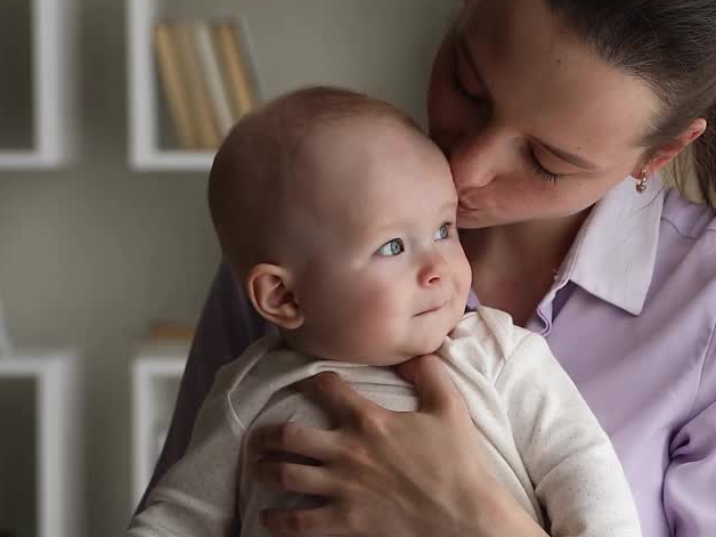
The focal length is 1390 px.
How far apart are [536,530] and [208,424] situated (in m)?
0.32

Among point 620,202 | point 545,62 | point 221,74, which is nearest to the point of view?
point 545,62

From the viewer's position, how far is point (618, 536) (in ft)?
3.75

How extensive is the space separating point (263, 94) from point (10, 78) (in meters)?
0.59

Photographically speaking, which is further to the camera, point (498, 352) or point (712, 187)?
point (712, 187)

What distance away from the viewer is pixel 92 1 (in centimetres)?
325

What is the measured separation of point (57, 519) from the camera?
3101 mm

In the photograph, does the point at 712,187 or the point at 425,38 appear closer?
the point at 712,187

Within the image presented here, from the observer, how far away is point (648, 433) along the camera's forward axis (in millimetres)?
1333

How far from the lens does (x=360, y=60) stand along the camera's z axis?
126 inches

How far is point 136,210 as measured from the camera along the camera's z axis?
10.8 ft

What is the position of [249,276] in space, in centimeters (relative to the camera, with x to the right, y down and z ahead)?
(-10, 1, 124)

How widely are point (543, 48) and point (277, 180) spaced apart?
10.2 inches

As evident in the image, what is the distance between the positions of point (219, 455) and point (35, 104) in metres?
1.96

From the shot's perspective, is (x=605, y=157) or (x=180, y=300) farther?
(x=180, y=300)

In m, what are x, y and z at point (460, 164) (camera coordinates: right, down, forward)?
(0.09, -0.09, 1.24)

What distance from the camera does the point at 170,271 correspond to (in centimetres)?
328

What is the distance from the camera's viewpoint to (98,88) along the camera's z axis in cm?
327

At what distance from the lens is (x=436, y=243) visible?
4.04ft

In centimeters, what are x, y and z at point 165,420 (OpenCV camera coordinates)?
(-43, 34, 318)

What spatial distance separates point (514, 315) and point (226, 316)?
315mm

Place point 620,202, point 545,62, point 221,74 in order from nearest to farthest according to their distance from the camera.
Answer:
1. point 545,62
2. point 620,202
3. point 221,74

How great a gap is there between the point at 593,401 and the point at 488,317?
0.16 meters
